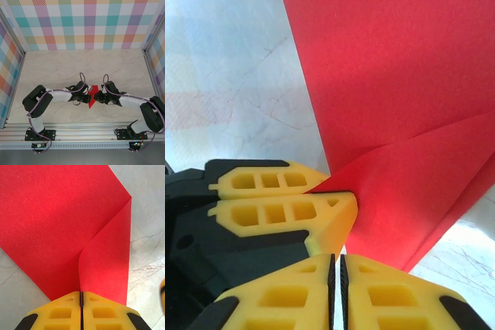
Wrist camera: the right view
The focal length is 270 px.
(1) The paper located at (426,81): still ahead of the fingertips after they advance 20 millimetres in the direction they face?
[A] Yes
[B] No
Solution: [A]
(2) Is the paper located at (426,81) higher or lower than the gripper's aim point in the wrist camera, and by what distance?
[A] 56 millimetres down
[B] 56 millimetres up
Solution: [B]
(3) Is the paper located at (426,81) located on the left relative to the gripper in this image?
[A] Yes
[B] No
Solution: [B]
